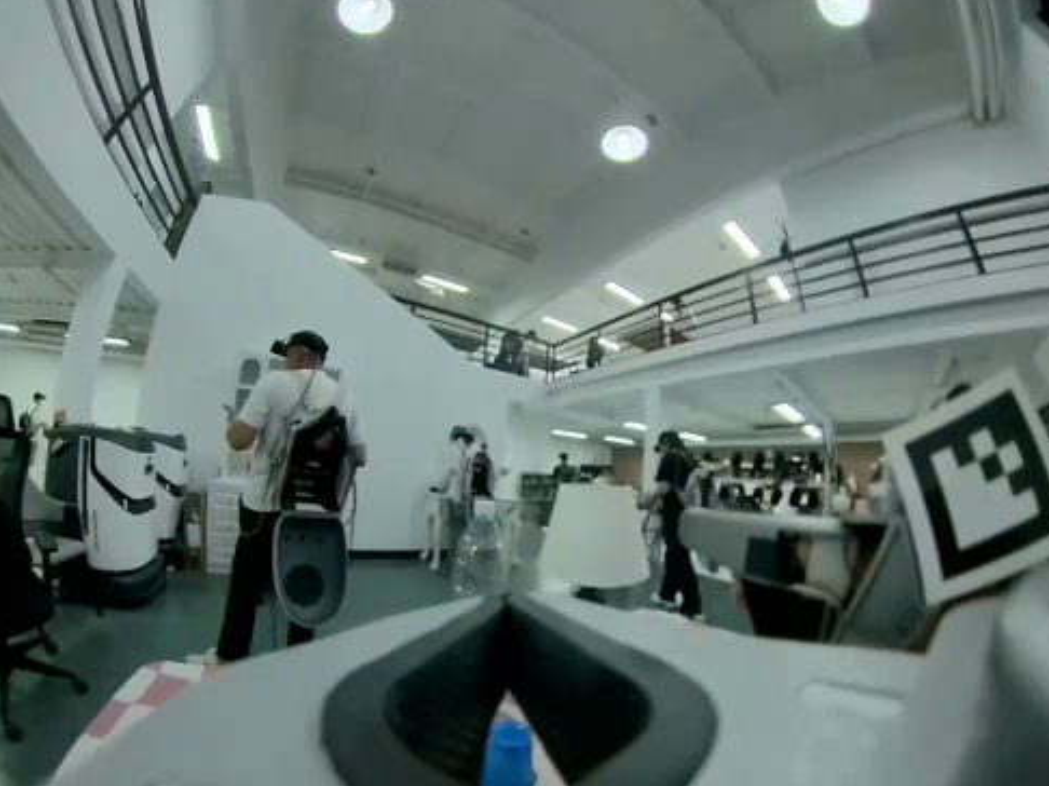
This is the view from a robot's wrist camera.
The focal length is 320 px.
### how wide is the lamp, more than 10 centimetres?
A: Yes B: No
A: Yes

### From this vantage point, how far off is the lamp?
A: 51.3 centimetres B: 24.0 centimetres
A: 51.3 centimetres

